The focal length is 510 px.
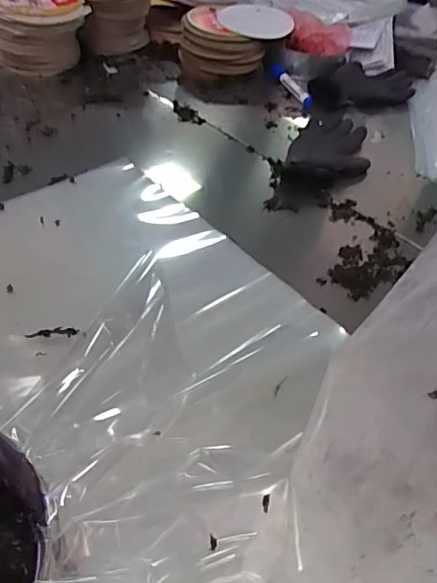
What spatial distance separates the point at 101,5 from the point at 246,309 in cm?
64.3

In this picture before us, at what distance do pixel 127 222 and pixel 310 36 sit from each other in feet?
1.805

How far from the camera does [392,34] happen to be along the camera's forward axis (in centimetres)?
100.6

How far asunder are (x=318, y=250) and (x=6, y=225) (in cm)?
37.8

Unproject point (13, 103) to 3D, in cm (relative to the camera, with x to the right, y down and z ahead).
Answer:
(-32.0, -29.2, 80.5)

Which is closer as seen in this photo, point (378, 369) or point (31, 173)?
point (378, 369)

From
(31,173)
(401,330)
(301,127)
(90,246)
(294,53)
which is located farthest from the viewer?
(294,53)

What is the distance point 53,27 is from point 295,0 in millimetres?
641

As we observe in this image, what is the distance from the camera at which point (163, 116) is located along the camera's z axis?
847mm

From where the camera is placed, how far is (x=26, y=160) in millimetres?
716

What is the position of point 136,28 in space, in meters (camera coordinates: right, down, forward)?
(-0.148, -0.468, 0.942)

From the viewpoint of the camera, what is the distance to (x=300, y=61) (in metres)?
0.960

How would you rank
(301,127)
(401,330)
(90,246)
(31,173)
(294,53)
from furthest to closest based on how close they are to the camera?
(294,53)
(301,127)
(31,173)
(90,246)
(401,330)

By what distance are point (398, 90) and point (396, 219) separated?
36.2 centimetres

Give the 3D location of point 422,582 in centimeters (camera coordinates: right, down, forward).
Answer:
(15.0, 21.4, 37.4)

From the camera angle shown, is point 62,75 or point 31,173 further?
point 62,75

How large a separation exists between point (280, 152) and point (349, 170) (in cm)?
10.8

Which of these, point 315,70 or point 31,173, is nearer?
point 31,173

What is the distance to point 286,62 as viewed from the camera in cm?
95.8

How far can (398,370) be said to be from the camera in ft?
1.127

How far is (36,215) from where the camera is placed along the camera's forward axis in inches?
24.30

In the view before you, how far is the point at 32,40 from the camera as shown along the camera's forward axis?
2.721 ft

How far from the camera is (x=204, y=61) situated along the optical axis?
927 mm
